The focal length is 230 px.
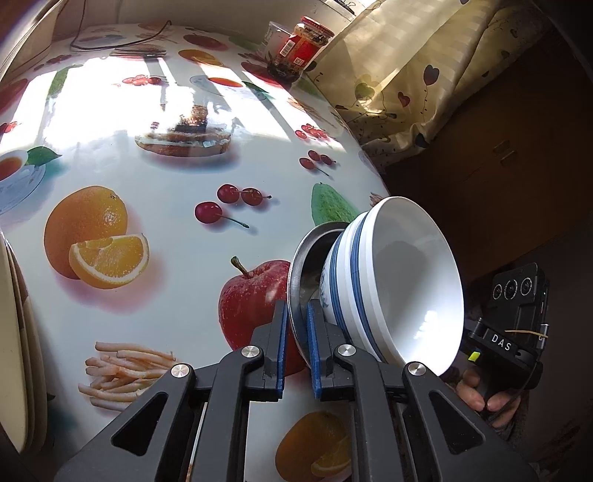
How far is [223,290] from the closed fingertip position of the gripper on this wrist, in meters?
0.047

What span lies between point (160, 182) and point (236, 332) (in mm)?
118

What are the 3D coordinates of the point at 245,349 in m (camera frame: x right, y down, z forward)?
(-0.019, 0.038, 0.079)

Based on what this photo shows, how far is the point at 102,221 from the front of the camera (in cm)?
10.6

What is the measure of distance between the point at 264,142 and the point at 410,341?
9.15 inches

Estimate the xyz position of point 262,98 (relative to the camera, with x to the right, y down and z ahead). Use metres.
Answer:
(-0.046, -0.211, 0.265)

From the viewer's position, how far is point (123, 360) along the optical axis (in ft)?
0.284

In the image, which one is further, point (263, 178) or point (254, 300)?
point (263, 178)

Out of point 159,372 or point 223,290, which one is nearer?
point 159,372

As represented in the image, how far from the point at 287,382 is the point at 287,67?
1.483 feet

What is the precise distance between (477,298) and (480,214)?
47.3 cm

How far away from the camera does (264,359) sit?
77mm

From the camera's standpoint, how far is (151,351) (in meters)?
0.099

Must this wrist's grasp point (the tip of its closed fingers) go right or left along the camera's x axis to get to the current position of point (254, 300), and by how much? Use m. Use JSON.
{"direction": "left", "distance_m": 0.027}

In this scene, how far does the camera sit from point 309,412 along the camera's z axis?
0.132 metres

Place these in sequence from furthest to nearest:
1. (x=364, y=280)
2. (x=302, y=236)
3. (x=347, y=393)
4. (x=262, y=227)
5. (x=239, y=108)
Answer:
(x=239, y=108) > (x=302, y=236) > (x=262, y=227) > (x=364, y=280) > (x=347, y=393)

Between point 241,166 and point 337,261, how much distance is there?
0.133 metres

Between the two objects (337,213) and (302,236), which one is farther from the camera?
(337,213)

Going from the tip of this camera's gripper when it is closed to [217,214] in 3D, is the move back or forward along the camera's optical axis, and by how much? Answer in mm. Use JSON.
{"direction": "forward", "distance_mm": 28}

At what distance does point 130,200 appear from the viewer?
12.2 centimetres

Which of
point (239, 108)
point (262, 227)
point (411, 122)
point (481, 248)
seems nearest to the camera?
point (262, 227)

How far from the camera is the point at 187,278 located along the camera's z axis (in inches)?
5.08

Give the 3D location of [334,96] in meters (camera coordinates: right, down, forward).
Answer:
(0.102, -0.394, 0.489)

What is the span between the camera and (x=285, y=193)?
0.683ft

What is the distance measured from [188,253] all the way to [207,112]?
0.159 metres

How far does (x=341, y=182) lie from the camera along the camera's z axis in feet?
0.901

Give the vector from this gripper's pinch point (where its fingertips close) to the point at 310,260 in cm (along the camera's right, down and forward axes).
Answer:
(1.0, -2.8, 1.0)
